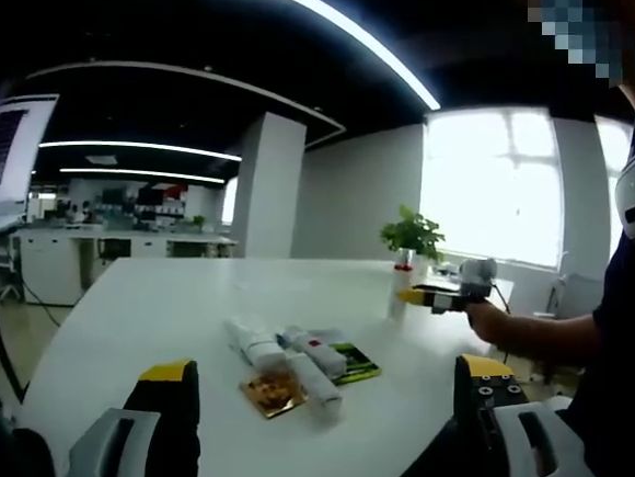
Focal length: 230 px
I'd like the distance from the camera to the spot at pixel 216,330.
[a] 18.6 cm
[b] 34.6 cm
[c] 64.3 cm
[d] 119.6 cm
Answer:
[b] 34.6 cm
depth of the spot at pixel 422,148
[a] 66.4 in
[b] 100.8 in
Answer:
[b] 100.8 in
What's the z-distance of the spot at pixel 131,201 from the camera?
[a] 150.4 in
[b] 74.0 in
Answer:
[a] 150.4 in
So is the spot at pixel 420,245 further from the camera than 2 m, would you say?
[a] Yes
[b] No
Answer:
[b] No
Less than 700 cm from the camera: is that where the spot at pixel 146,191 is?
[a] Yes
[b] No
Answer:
[a] Yes
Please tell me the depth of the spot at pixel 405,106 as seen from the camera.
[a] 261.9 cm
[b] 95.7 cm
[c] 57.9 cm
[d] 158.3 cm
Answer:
[a] 261.9 cm
